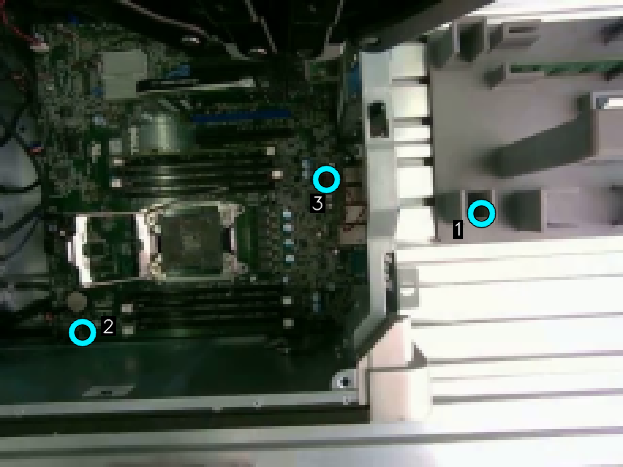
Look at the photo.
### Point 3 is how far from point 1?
14.4 centimetres

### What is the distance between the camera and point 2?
36.9 centimetres

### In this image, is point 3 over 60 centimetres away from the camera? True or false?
false

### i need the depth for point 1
34.9 centimetres

